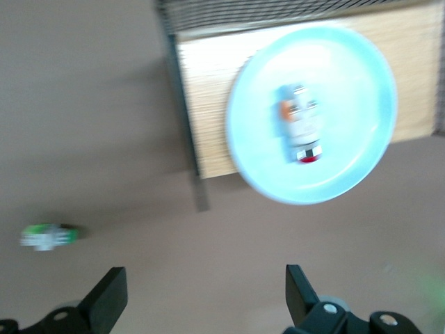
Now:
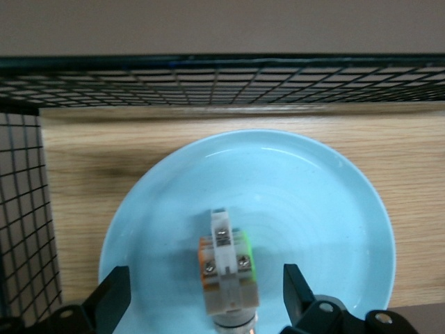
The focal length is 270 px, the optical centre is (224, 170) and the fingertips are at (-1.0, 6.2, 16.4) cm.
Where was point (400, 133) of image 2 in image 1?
[395, 23]
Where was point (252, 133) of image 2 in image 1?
[306, 30]
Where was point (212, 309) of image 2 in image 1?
[296, 132]
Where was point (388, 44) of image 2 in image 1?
out of view
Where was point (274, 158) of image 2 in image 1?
[318, 48]
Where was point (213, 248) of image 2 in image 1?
[295, 98]
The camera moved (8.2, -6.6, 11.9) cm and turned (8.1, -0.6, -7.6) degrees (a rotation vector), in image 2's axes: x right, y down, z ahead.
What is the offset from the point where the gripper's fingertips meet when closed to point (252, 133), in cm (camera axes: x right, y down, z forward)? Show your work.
Match in image 1: (306, 30)
Lens distortion: small
Corrected for the turn = (306, 30) rotated by (-8.1, 0.6, 7.6) degrees = (319, 86)
Parallax in x = 319 - 252 = 67 px
Pixels from centre = 319 - 224 = 95 px
Depth = (focal length · move right - pixels from centre · move ahead) / parallax = (270 · 8.2 - 95 · 11.9) / 67 = (2214 - 1130.5) / 67 = 1083.5 / 67 = 16.2 cm
Right of the camera = (x - centre x) · depth / focal length = (252 - 224) · 16.2 / 270 = 1.7 cm
Down from the camera = (y - centre y) · depth / focal length = (133 - 170) · 16.2 / 270 = -2.2 cm
Offset = (right, down, depth) - fingertips = (1.7, -2.2, 16.2) - (-1.0, 6.2, 16.4) = (2.7, -8.4, -0.2) cm
Between the fingers? no
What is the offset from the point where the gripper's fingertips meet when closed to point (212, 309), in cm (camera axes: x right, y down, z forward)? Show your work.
Match in image 1: (296, 132)
Lens distortion: small
Corrected for the turn = (296, 132) rotated by (-8.1, 0.6, 7.6) degrees = (300, 180)
Parallax in y = 180 - 309 = -129 px
Pixels from centre = 180 - 170 = 10 px
Depth = (focal length · move down - pixels from centre · move ahead) / parallax = (270 · (-6.6) - 10 · 11.9) / (-129) = (-1782 - 119) / (-129) = -1901 / (-129) = 14.7 cm
Right of the camera = (x - centre x) · depth / focal length = (212 - 224) · 14.7 / 270 = -0.7 cm
Down from the camera = (y - centre y) · depth / focal length = (309 - 170) · 14.7 / 270 = 7.6 cm
Offset = (right, down, depth) - fingertips = (-0.7, 7.6, 14.7) - (-1.0, 6.2, 16.4) = (0.3, 1.4, -1.7) cm
Between the fingers? maybe
